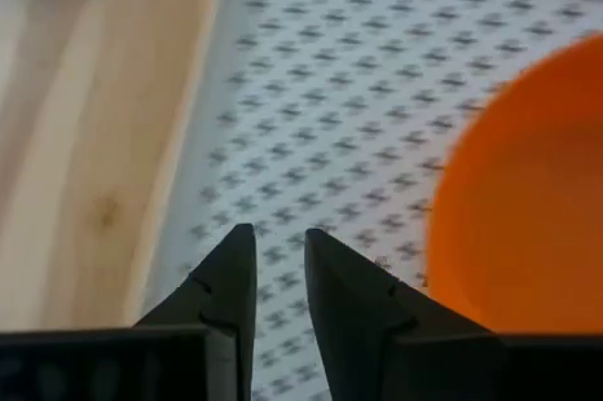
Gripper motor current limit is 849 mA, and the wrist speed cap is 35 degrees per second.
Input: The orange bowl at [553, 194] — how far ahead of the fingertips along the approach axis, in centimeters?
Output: 4.2 cm
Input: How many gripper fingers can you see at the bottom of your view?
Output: Two
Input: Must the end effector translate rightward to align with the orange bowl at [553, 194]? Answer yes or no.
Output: Yes
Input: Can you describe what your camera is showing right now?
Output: Two black gripper fingers point over a pale surface with small dark marks, with a round orange object on the right and light wood on the left.
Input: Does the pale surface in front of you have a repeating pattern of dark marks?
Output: Yes, it does
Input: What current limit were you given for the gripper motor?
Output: 849 mA
